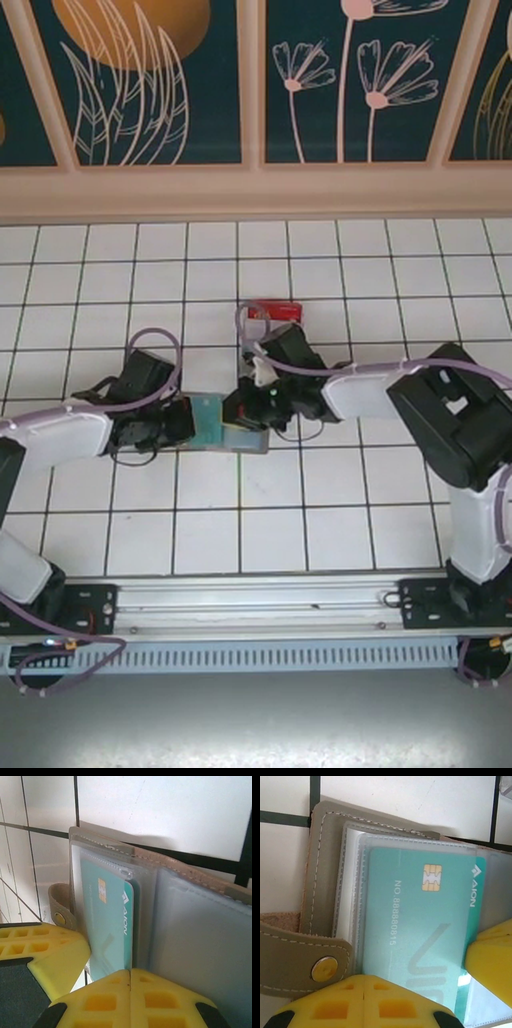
1. which way to nudge the arm for the snap strap located at 293,956, left or right
[1] right [2] left
2
2. in the cam frame, jaws up or down toward the teal credit card located at 413,920
[1] down [2] up
2
3. Would lining up on the teal credit card located at 413,920 mean heading right?
[1] Yes [2] No
1
